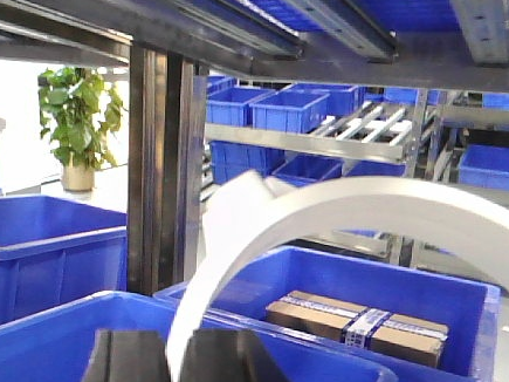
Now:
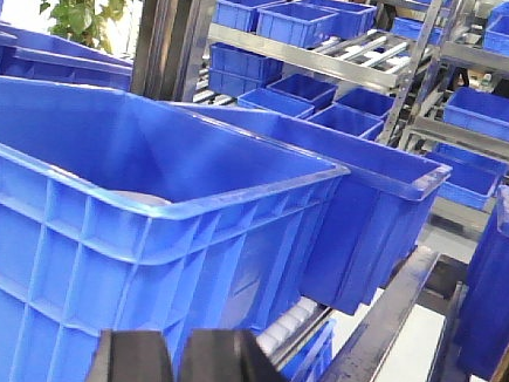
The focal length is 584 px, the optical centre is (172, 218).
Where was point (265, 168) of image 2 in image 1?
[289, 370]
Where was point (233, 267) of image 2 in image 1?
out of view
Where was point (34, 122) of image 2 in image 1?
[11, 373]
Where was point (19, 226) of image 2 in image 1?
out of view
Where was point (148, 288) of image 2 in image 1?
out of view
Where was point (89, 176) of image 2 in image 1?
out of view
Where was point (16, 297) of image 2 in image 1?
out of view
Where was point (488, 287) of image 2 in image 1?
out of view
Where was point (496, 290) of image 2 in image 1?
out of view
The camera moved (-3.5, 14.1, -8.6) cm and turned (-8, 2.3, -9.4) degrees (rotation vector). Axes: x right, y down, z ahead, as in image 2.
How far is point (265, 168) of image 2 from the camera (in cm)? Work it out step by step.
Match in image 1: (289, 370)
Lens distortion: small
With the camera's turn undone = (289, 370) rotated by (8, -2.3, 9.4) degrees = (243, 300)
Shift in y = 300 - 168 = 132 px
Pixels from centre = 300 - 218 = 82 px
Depth = (focal length · move down - pixels from centre · move ahead) / shift = (584 · 14.1 - 82 · (-8.6)) / 132 = (8234.4 - (-705.2)) / 132 = 8939.6 / 132 = 67.7 cm
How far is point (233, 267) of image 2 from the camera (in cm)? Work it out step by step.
Match in image 1: out of view, so can't triangulate
Depth ≈ 41.4 cm
